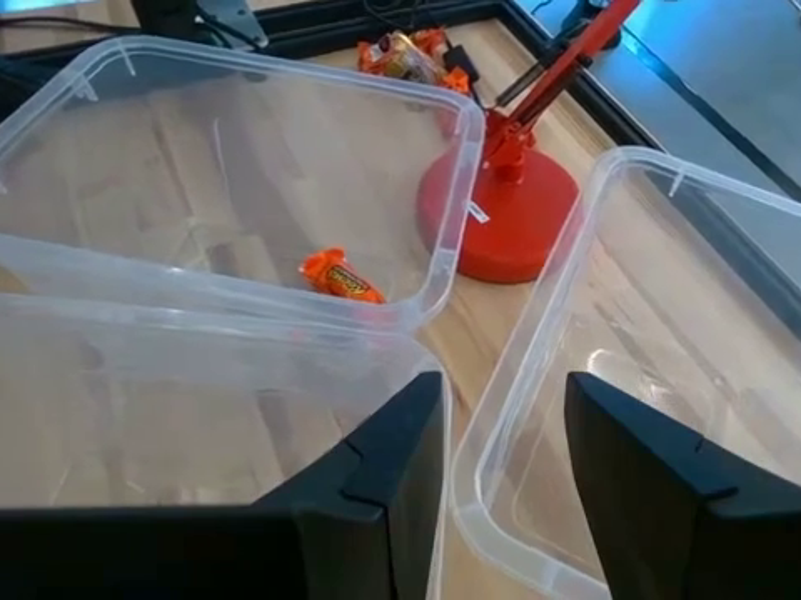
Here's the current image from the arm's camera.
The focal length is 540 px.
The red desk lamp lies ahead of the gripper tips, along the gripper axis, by 15 inches.
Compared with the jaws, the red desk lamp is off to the right.
